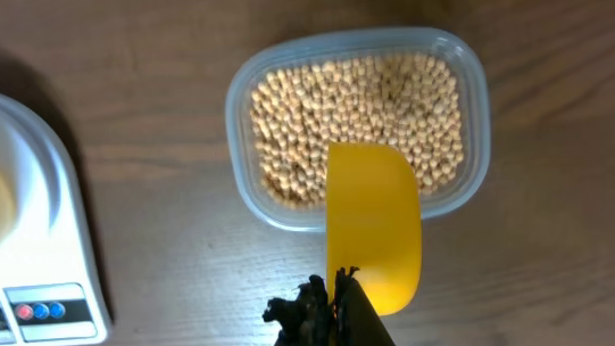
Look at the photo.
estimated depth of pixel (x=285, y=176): 247 millimeters
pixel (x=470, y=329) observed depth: 320 millimeters
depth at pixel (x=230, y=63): 293 millimeters
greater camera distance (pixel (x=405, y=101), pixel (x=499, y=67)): pixel (x=499, y=67)
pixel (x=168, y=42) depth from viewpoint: 293 millimeters
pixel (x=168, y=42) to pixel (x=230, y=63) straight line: 50 millimeters
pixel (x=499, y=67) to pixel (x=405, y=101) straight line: 101 millimeters
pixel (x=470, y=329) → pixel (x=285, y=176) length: 221 millimeters
